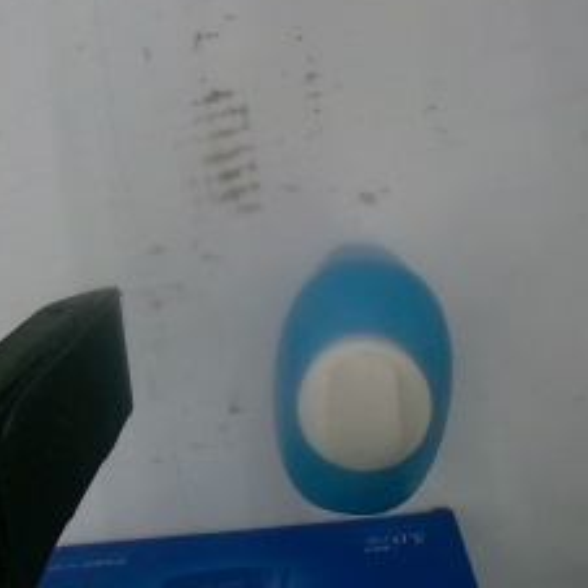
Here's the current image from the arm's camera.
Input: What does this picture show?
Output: It shows a close view from above of a blue container with a white lid, next to a blue box on a marked, whitish surface.
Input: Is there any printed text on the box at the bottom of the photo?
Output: Yes, there is.
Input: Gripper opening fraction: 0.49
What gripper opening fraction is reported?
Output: 0.49
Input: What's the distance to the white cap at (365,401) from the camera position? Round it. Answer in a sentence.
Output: The white cap at (365,401) sits 13 cm from the camera.
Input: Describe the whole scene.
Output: A blue bottle with a round white top is seen from above on a pale, scuffed surface. Part of a dark blue box with light printing shows along the bottom edge. A dark gripper finger reaches in from the left.
